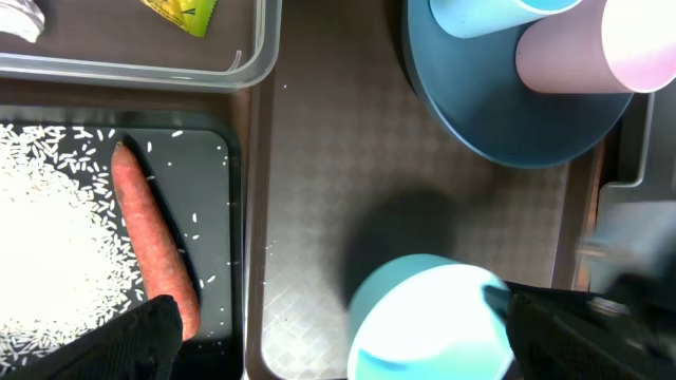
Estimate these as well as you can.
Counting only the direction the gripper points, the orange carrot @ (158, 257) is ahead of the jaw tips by 10.4 centimeters.
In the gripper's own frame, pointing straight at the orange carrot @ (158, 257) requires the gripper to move down.
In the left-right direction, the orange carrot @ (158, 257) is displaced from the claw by 11.4 centimeters to the left.
